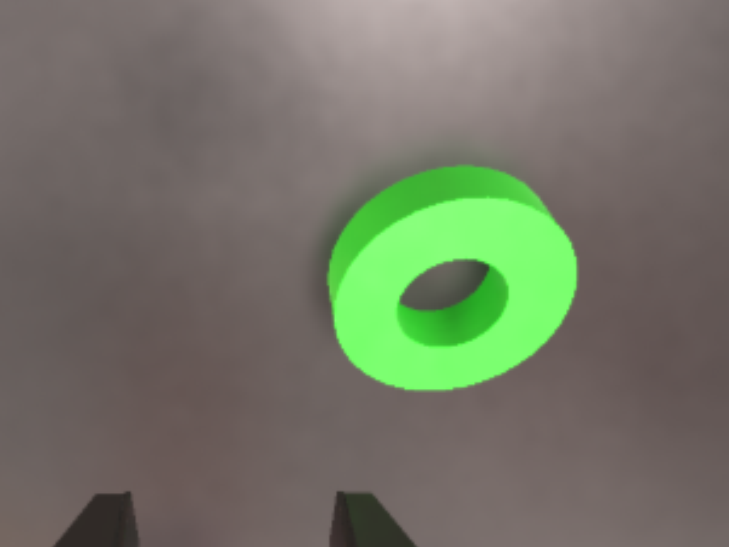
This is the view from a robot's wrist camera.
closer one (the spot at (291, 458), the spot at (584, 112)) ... the spot at (584, 112)
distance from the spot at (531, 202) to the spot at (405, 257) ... 35 millimeters
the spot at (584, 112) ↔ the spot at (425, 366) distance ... 81 millimeters
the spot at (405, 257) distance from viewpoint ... 193 millimeters
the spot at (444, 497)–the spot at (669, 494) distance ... 94 millimeters
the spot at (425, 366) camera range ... 216 millimeters
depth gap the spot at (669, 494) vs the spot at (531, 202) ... 108 millimeters
